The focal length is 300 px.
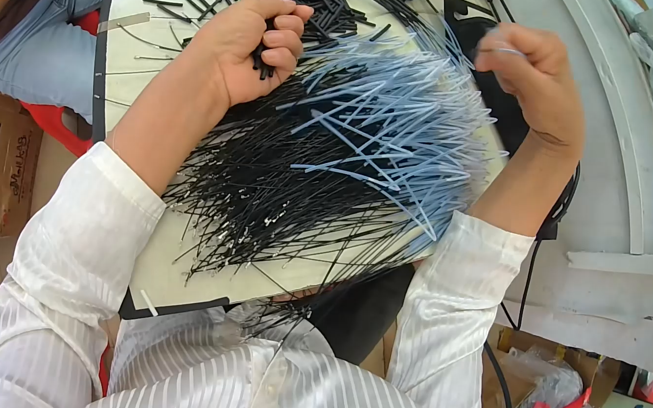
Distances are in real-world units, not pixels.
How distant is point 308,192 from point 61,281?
20.2 centimetres

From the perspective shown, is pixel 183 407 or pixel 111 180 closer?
pixel 183 407

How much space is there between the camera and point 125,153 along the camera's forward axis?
161mm

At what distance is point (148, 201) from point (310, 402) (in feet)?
0.66

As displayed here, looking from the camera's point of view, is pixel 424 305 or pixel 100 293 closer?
pixel 100 293

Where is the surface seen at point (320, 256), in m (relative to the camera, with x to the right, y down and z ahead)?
(-0.005, 0.045, 0.254)

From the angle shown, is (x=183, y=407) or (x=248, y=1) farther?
(x=248, y=1)

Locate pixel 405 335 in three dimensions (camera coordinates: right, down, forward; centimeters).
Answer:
(8.2, 12.8, 27.1)

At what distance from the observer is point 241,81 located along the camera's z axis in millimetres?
191

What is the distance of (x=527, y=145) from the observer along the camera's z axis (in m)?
0.22

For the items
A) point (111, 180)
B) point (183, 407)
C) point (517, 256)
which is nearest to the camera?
point (183, 407)

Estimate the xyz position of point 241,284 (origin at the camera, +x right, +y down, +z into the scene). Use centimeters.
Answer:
(-7.0, 6.7, 23.6)

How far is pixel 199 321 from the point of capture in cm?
38.3

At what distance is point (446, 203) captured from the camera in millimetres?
292

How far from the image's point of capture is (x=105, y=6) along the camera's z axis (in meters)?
0.21

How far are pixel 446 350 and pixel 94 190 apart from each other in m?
0.31

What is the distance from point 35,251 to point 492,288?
1.254 feet

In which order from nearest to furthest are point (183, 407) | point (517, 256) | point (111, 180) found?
point (183, 407) < point (111, 180) < point (517, 256)

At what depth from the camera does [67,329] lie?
13.2 cm

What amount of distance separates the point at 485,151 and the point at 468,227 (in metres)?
0.09

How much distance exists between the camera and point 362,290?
56.7 cm

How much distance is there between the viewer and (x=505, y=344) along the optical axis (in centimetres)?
116.7

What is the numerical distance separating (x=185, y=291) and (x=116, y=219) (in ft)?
0.28
